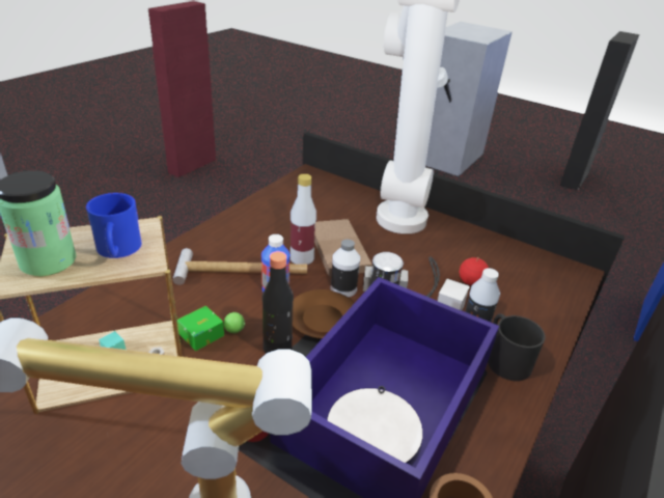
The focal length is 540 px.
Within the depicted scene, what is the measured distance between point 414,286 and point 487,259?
0.246 metres

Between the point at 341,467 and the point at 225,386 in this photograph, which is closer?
the point at 225,386

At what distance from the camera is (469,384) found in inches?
35.84

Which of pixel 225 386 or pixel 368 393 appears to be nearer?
pixel 225 386

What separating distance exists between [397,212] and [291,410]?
0.939 metres

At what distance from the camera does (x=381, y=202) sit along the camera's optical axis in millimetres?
1634

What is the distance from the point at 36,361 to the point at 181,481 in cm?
30.3

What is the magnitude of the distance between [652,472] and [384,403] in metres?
0.427

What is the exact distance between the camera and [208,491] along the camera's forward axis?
2.441 feet

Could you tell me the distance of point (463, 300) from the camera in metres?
1.202

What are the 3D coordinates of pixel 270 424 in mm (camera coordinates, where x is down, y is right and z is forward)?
(212, -74, 647)

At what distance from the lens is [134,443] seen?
908 mm

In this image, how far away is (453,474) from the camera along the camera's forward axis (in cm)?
84.4

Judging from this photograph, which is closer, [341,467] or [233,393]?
[233,393]

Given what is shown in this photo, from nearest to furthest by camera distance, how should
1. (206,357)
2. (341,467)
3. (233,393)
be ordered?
(233,393) < (341,467) < (206,357)

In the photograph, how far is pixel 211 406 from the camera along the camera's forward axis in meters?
0.717

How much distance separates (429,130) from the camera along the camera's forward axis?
4.386 feet

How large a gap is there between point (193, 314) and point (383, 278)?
41.0 centimetres

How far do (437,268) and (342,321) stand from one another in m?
0.439

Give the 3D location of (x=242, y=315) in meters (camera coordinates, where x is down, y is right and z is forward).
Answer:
(0.147, -0.198, 1.183)

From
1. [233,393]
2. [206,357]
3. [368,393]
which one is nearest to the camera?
[233,393]

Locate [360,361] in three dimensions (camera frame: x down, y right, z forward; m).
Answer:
(0.228, 0.058, 1.089)

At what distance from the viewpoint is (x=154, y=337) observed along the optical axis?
43.42 inches
